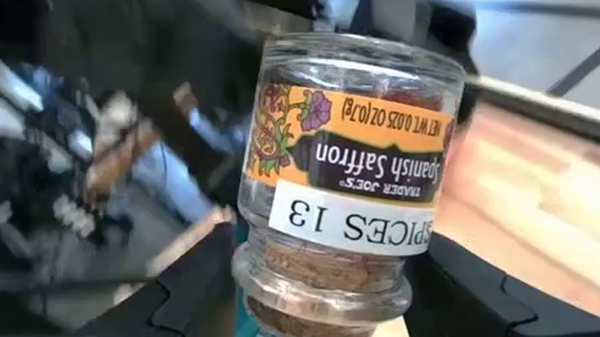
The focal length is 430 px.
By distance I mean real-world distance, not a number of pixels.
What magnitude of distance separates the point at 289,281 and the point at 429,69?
0.047 m

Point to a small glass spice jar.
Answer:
[346,165]

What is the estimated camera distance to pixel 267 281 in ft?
0.271

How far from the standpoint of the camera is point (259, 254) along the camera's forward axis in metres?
0.086

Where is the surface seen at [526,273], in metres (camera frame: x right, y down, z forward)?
(0.220, 0.102, 0.422)

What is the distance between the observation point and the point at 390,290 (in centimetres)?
8.6

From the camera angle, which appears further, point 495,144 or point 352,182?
point 495,144

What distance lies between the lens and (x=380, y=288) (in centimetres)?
8.5

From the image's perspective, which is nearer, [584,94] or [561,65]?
[584,94]

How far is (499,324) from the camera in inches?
2.60

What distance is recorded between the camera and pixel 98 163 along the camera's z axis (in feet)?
5.499

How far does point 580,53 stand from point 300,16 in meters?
1.978

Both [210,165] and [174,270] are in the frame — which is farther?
[210,165]

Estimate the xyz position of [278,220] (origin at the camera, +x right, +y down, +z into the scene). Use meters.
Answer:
(-0.004, 0.010, 0.083)

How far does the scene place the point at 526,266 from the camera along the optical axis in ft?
1.401

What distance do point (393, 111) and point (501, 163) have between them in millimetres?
507

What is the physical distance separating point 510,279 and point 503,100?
0.578m

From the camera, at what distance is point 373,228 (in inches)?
3.20
